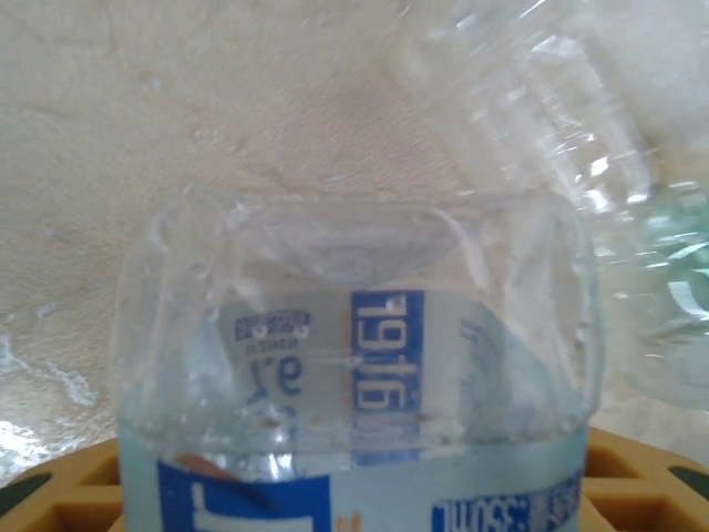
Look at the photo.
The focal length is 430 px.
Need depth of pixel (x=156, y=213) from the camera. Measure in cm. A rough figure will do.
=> 11 cm
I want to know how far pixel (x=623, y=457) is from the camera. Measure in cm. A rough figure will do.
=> 6 cm
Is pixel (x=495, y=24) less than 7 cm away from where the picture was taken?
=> no
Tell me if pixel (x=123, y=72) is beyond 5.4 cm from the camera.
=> yes
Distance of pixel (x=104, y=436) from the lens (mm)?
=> 108 mm
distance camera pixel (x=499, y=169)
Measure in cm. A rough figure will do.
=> 14 cm
